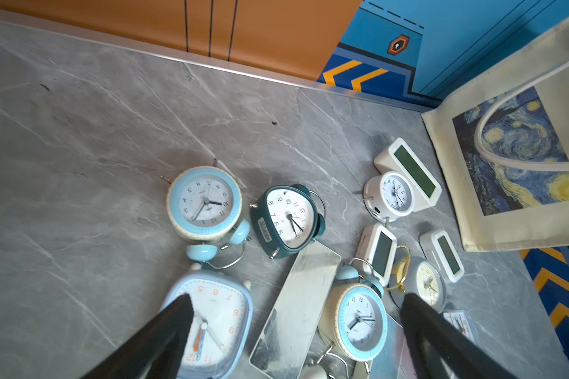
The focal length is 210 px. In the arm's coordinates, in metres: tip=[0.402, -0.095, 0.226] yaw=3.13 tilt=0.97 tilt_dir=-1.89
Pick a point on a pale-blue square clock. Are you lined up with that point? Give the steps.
Pale-blue square clock: pixel (228, 314)
Spot straight below the gripper: (237, 297)
Error right in the picture ~ -0.007 m
Error up in the picture ~ -0.015 m
Picture right, in the arm's axes = (cos(yaw), sin(yaw)) = (cos(3.13), sin(3.13)) = (-1.000, 0.012)
Picture up, in the arm's axes = (-sin(yaw), cos(yaw)) = (-0.012, -1.000)
Move = error right * picture right + error up * picture up = -0.007 * (-1.000, 0.012) + (-0.015) * (-0.012, -1.000) = (0.007, 0.015) m
Target = tip + move = (0.402, -0.095) + (0.007, 0.015) = (0.409, -0.080) m
Distance to move = sqrt(0.007**2 + 0.015**2) = 0.017 m
Lined up (within 0.02 m)? 0.017 < 0.02, so yes
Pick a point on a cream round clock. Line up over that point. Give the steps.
Cream round clock: pixel (360, 323)
Spot straight below the gripper: (237, 297)
Error right in the picture ~ 0.160 m
Error up in the picture ~ -0.030 m
Picture right, in the arm's axes = (cos(yaw), sin(yaw)) = (cos(3.13), sin(3.13)) = (-1.000, 0.012)
Picture up, in the arm's axes = (-sin(yaw), cos(yaw)) = (-0.012, -1.000)
Move = error right * picture right + error up * picture up = 0.160 * (-1.000, 0.012) + (-0.030) * (-0.012, -1.000) = (-0.160, 0.032) m
Target = tip + move = (0.402, -0.095) + (-0.160, 0.032) = (0.242, -0.063) m
Distance to move = sqrt((-0.160)**2 + 0.032**2) = 0.163 m
Lined up before moving (within 0.02 m)? 0.163 >= 0.02, so no
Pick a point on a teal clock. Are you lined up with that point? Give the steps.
Teal clock: pixel (287, 222)
Spot straight below the gripper: (237, 297)
Error right in the picture ~ 0.054 m
Error up in the picture ~ 0.085 m
Picture right, in the arm's axes = (cos(yaw), sin(yaw)) = (cos(3.13), sin(3.13)) = (-1.000, 0.012)
Picture up, in the arm's axes = (-sin(yaw), cos(yaw)) = (-0.012, -1.000)
Move = error right * picture right + error up * picture up = 0.054 * (-1.000, 0.012) + 0.085 * (-0.012, -1.000) = (-0.055, -0.084) m
Target = tip + move = (0.402, -0.095) + (-0.055, -0.084) = (0.347, -0.179) m
Distance to move = sqrt((-0.055)**2 + (-0.084)**2) = 0.100 m
Lined up (within 0.02 m)? 0.100 >= 0.02, so no
